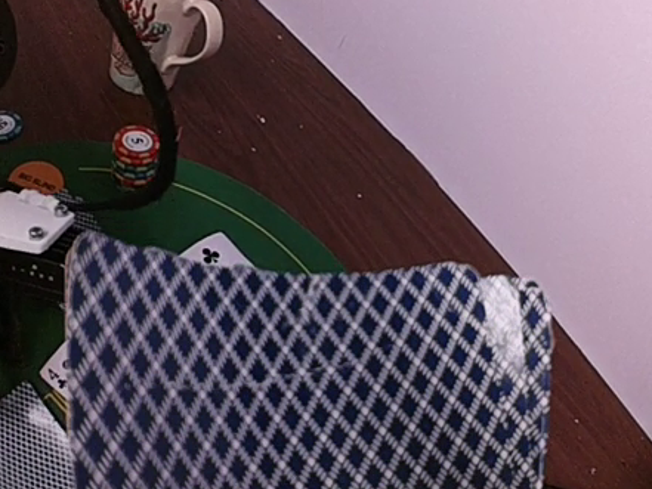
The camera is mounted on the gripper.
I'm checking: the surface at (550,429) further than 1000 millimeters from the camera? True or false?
False.
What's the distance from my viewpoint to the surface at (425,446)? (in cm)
Depth: 6.3 centimeters.
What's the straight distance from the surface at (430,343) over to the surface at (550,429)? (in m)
Close to 0.459 meters.
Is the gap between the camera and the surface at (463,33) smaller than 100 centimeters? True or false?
True.
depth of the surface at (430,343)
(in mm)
I'd say 69 millimeters.
